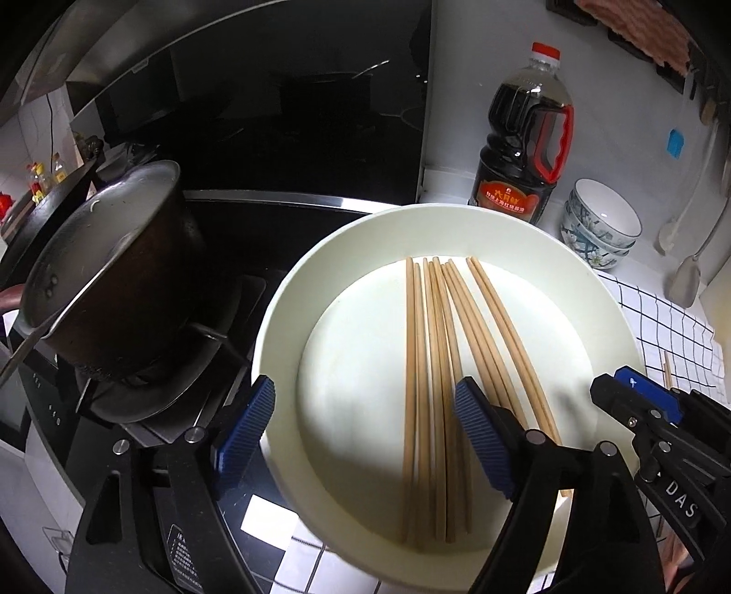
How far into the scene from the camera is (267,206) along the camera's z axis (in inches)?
15.15

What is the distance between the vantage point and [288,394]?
183mm

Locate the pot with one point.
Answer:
(110, 274)

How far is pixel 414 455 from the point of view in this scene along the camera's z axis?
16.9 centimetres

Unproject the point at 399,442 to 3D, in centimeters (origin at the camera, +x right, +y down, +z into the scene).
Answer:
(2.3, 9.4, 17.5)

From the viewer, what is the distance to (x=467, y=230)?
25.2 centimetres

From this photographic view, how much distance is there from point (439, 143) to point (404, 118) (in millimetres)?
111

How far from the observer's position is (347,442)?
0.175 meters

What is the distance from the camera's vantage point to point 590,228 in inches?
10.05

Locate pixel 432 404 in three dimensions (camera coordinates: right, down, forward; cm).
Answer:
(4.8, 7.1, 19.0)

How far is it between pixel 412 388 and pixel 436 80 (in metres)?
0.369

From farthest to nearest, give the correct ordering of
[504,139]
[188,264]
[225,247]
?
[225,247] > [504,139] > [188,264]

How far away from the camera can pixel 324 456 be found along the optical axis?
0.168 m

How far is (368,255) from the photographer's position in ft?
0.812

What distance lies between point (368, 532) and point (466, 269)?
0.796ft

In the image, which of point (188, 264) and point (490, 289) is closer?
point (188, 264)

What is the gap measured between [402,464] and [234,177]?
452 mm

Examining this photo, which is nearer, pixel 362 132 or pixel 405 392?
pixel 405 392
